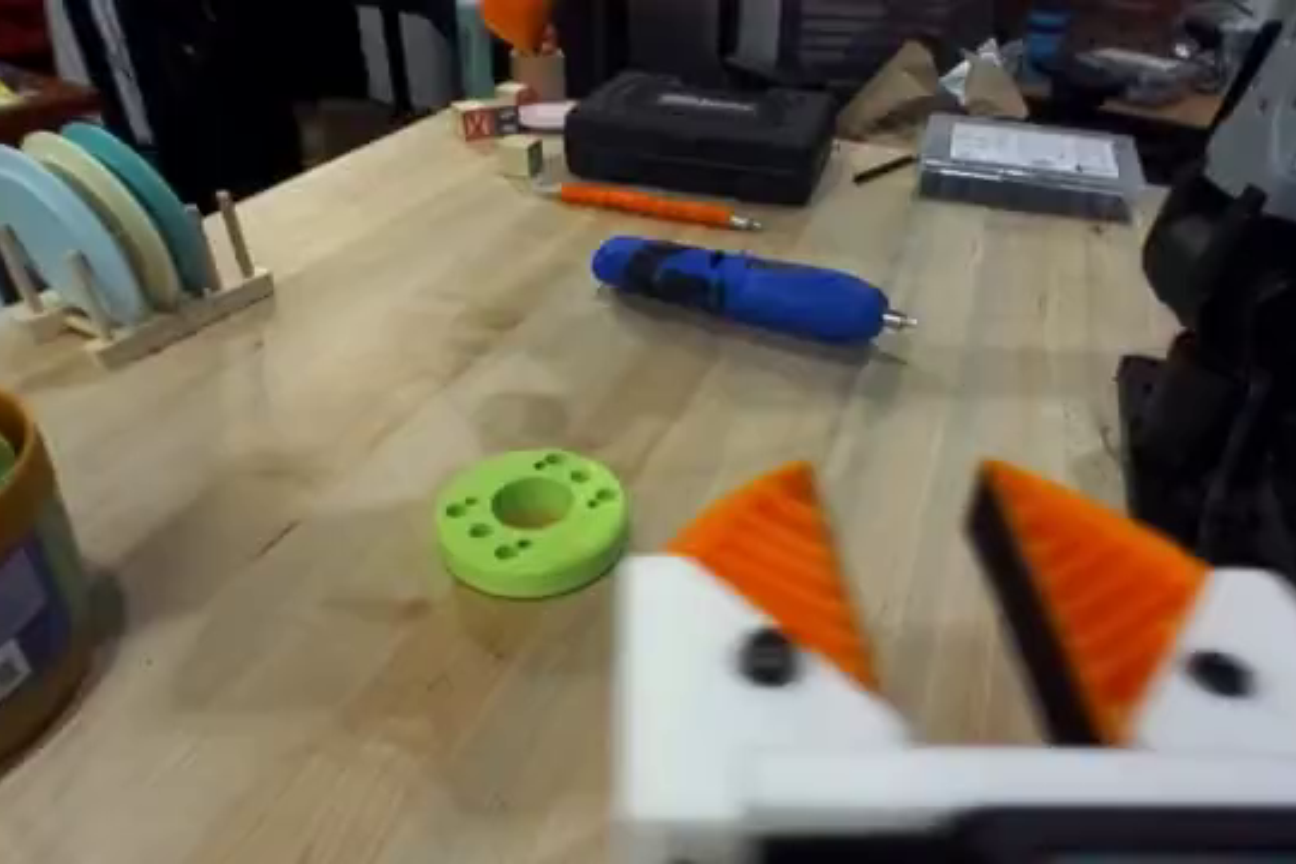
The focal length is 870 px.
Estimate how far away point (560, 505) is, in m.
0.417
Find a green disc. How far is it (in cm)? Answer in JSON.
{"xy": [534, 505], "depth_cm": 42.0}
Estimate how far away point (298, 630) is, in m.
0.362
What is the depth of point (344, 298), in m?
0.601
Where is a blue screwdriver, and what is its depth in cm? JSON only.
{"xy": [805, 301], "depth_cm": 55.4}
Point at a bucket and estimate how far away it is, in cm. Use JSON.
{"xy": [6, 565], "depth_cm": 28.0}
